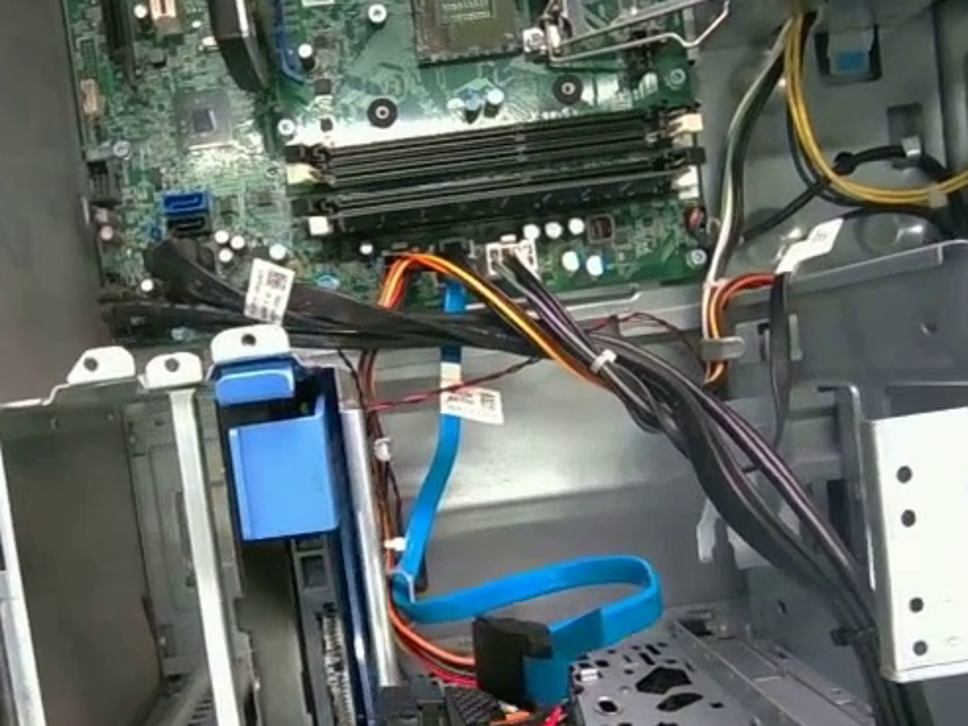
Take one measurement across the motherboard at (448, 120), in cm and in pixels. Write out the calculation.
Actual span ≈ 24.2 cm
Edges: (81, 120), (699, 120)
Span in the image = 699 - 81 = 618 px
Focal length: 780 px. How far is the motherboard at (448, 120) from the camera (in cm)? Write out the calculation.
Depth = focal length · actual span / span in the image = 780 · 24.2 / 618 = 30.5 cm
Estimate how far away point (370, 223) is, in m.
0.298
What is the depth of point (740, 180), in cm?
31.3
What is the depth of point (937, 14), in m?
0.321
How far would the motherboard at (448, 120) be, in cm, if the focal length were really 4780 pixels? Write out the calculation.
Depth = focal length · actual span / span in the image = 4780 · 24.2 / 618 = 187.2 cm
